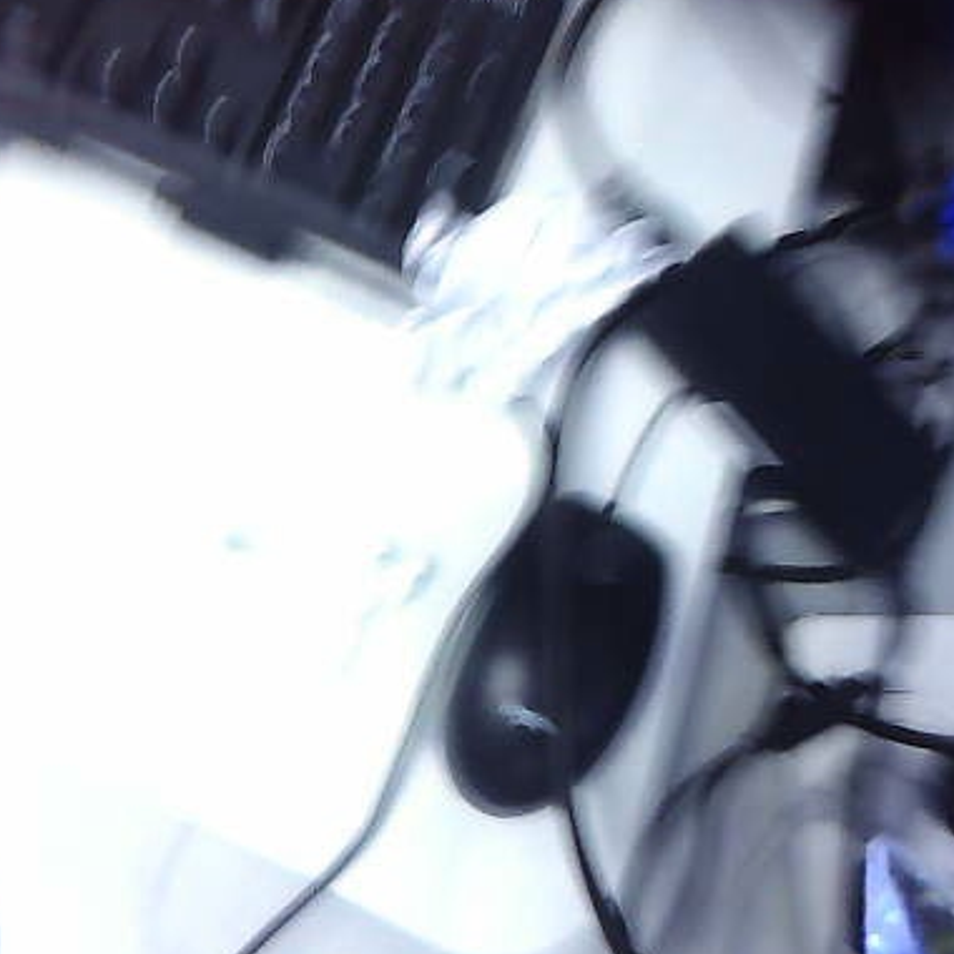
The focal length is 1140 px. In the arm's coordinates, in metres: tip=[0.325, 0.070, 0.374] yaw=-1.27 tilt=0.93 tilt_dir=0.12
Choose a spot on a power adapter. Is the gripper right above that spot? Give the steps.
Power adapter: pixel (797, 380)
Going straight down, the gripper lands at: (302, 871)
Error right in the image ≈ 0.170 m
Error up in the image ≈ 0.179 m
Image right, in the arm's axes = (cos(yaw), sin(yaw)) = (cos(-1.27), sin(-1.27)) = (0.296, -0.955)
Image up, in the arm's axes = (-sin(yaw), cos(yaw)) = (0.955, 0.296)
Move = error right × image right + error up × image up = 0.170 × (0.296, -0.955) + 0.179 × (0.955, 0.296) = (0.221, -0.109) m
Goal = tip + move = (0.325, 0.070) + (0.221, -0.109) = (0.546, -0.039) m
Length of the move = √(0.221² + (-0.109)²) = 0.246 m
Lined up (within 0.02 m)? 0.246 ≥ 0.02, so no
